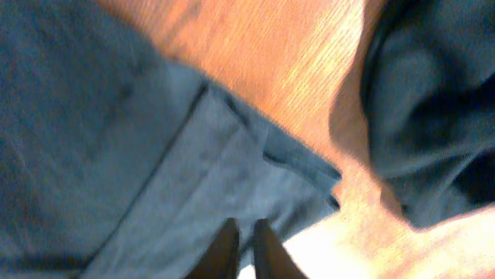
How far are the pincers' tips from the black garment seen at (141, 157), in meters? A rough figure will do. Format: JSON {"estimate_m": 0.15}
